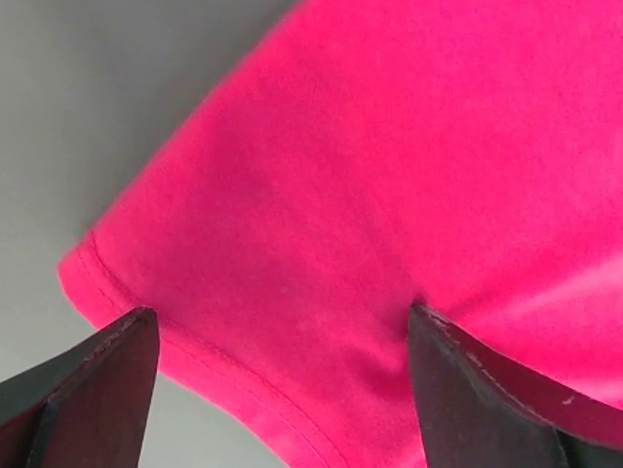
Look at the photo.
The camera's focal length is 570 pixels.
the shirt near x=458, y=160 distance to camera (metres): 0.12
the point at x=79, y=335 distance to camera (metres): 0.19
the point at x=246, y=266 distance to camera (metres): 0.15
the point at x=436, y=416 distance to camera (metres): 0.12
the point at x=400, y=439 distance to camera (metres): 0.17
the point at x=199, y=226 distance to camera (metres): 0.15
